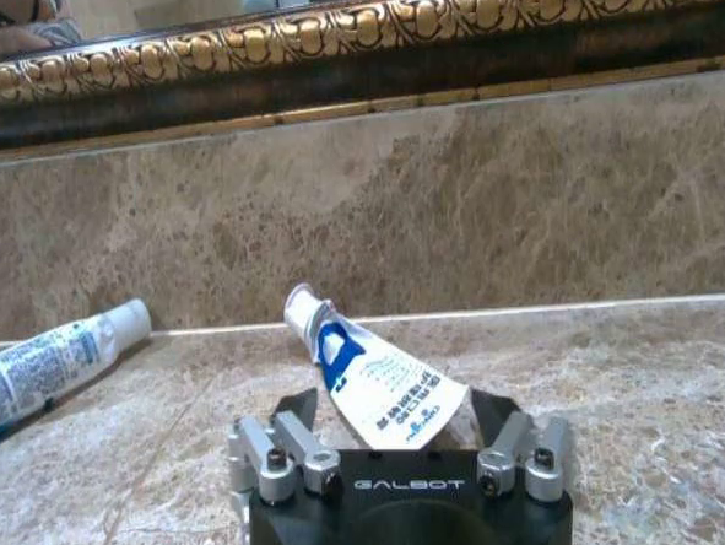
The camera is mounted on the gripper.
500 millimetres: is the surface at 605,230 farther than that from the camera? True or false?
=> False.
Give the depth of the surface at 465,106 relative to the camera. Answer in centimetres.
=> Approx. 28.2 centimetres.
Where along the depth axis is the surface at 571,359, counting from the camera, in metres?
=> Approx. 0.256 metres.
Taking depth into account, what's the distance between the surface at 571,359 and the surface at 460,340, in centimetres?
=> Approx. 7.4 centimetres.
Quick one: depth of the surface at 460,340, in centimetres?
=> Approx. 29.1 centimetres.
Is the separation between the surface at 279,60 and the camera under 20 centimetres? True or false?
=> False.
